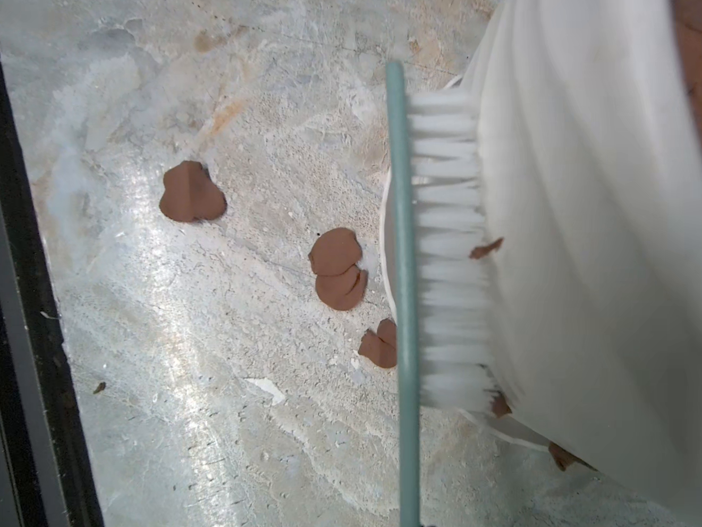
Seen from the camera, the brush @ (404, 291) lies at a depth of 73 mm.
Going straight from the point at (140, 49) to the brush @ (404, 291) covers 192 mm.
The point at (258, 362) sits 192 mm from the camera.
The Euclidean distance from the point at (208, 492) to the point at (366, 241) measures 145 mm.
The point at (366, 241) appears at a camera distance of 195 mm.
